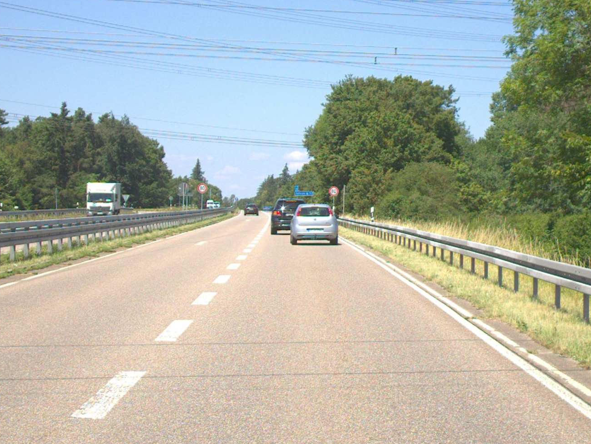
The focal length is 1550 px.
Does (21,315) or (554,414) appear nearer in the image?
(554,414)

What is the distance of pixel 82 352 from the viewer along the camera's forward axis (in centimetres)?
1560

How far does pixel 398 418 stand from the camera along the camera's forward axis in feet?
35.6

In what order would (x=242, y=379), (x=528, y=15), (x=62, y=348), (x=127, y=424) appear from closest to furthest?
(x=127, y=424) → (x=242, y=379) → (x=62, y=348) → (x=528, y=15)

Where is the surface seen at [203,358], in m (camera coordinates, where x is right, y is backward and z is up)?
(-0.90, -15.19, -1.32)

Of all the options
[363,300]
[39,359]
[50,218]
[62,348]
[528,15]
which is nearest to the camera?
[39,359]

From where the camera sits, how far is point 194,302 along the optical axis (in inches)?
896

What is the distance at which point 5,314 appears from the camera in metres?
20.5

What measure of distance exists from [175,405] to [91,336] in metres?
6.01

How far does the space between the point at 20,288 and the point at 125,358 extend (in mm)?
11822

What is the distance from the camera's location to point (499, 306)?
869 inches

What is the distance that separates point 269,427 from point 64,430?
4.45ft

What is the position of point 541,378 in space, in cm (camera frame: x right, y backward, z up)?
(214, -1344, -135)

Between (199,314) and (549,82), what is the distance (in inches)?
678

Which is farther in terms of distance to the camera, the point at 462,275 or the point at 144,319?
the point at 462,275

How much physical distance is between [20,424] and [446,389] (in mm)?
3717

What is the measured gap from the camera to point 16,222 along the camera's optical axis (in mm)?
36137

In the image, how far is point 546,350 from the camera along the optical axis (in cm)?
1583

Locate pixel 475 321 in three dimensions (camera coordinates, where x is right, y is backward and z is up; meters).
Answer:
(2.29, -19.67, -1.26)

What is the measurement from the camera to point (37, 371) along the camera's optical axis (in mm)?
13888

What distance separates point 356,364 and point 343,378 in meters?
1.26

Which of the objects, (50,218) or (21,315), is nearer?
(21,315)

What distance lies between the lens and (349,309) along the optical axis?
21683 mm
